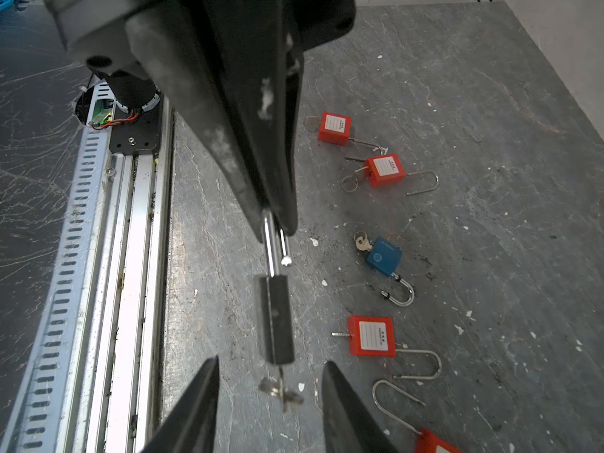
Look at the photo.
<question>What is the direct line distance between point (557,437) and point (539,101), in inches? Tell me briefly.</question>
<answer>Straight-line distance, point (557,437) to point (539,101): 19.1 in.</answer>
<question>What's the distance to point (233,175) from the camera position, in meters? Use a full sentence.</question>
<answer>Along the camera's viewing axis, point (233,175) is 0.093 m out.</answer>
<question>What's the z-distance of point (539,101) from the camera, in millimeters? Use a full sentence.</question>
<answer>Point (539,101) sits 509 mm from the camera.</answer>
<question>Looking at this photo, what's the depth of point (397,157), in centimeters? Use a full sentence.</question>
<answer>Along the camera's viewing axis, point (397,157) is 39.5 cm out.</answer>
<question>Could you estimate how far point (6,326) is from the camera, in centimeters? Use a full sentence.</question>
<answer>Looking through the camera, point (6,326) is about 25.0 cm away.</answer>
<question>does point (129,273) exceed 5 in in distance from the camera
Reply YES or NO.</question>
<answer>YES</answer>
